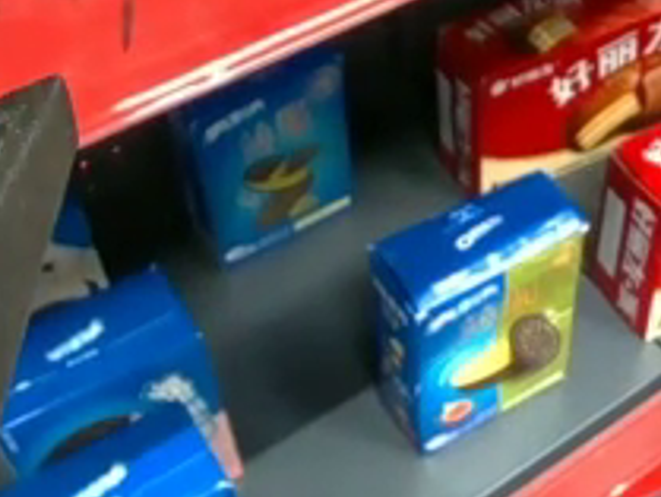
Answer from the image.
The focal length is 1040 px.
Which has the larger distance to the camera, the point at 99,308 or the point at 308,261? The point at 308,261
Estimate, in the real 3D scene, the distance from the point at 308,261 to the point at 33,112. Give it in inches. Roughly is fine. 20 inches
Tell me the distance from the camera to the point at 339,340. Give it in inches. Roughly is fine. 24 inches
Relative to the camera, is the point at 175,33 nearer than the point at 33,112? No
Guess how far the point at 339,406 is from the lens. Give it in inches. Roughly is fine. 23 inches
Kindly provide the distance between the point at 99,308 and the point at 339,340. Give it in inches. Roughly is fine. 7 inches
